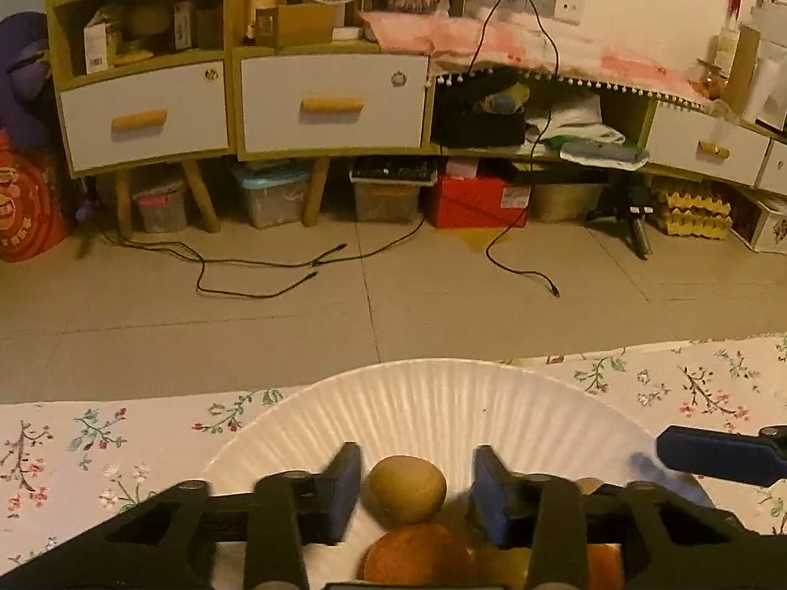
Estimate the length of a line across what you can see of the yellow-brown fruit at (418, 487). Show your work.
Real size ≈ 2.8 cm
Edge pixels: (370, 495), (446, 483)
Apparent size = √((446 - 370)² + (495 - 483)²) = 77 px
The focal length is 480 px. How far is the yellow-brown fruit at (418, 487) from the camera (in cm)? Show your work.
Distance = focal length · real size / apparent size = 480 · 2.8 / 77 = 17.5 cm
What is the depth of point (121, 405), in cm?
21.2
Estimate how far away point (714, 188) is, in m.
1.132
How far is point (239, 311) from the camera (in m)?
0.782
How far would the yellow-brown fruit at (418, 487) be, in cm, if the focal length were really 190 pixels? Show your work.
Distance = focal length · real size / apparent size = 190 · 2.8 / 77 = 6.9 cm
